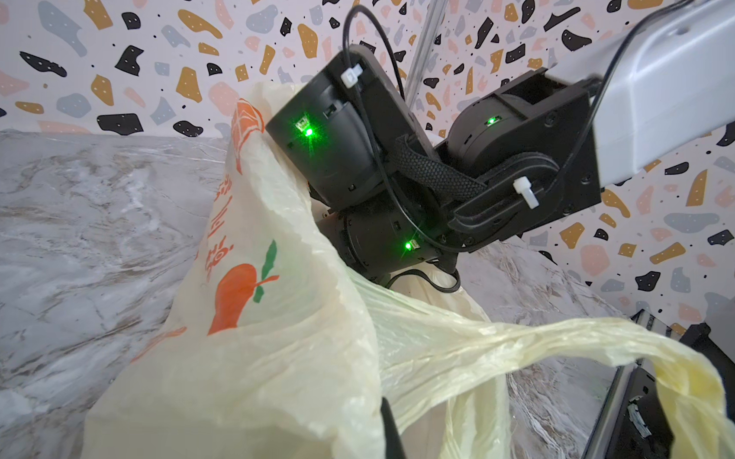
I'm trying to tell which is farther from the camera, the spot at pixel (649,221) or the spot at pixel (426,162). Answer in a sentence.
Of the spot at pixel (649,221) and the spot at pixel (426,162), the one farther from the camera is the spot at pixel (649,221).
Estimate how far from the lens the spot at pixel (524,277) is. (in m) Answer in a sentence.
The scene depth at the spot at pixel (524,277) is 0.527 m.
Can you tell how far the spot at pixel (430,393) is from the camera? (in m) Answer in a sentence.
The distance from the camera to the spot at pixel (430,393) is 0.106 m.
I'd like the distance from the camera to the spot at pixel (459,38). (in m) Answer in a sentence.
The depth of the spot at pixel (459,38) is 0.764 m.
